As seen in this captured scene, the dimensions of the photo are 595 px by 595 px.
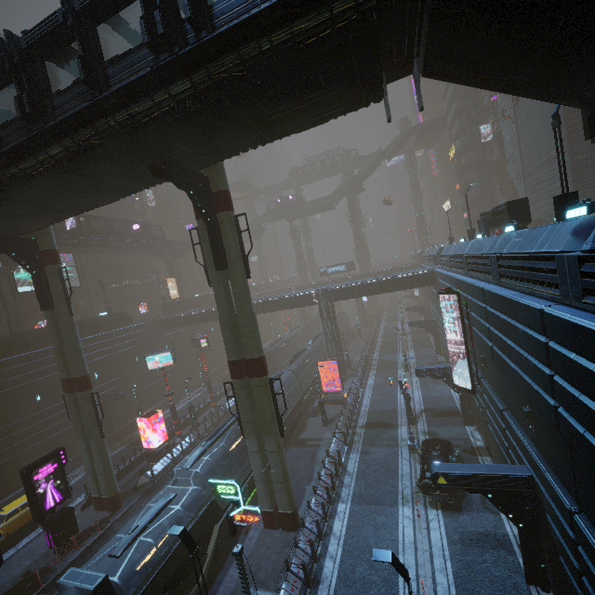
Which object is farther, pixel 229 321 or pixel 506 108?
pixel 506 108

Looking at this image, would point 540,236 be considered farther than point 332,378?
No

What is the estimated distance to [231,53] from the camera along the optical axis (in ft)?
28.5

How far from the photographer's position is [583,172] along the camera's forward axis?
24.4 meters

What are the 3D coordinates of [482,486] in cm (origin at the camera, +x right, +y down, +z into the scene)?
(740, 758, 1192)

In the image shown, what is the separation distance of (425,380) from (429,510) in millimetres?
18031

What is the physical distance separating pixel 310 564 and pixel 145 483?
15999 millimetres

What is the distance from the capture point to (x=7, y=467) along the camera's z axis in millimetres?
26875

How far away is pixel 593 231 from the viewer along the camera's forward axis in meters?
6.74

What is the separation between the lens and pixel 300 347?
51.3 metres

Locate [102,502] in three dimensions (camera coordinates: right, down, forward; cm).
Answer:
(-1434, 1509, 2191)

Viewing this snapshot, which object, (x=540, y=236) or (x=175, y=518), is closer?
(x=540, y=236)

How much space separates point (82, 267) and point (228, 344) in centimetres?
4423

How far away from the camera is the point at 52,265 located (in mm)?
20281

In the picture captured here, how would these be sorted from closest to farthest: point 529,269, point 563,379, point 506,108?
point 563,379
point 529,269
point 506,108

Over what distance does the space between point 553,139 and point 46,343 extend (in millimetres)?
53347

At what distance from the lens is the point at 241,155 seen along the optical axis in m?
72.6

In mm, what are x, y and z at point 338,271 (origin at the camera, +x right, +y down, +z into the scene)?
(8709, -5382, 62625)

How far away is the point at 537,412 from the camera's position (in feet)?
33.8

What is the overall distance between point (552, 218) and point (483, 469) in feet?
92.3

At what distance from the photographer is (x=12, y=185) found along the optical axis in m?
12.6

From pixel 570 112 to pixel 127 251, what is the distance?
54.5 meters

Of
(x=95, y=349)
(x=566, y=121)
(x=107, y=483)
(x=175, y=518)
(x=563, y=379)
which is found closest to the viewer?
(x=563, y=379)
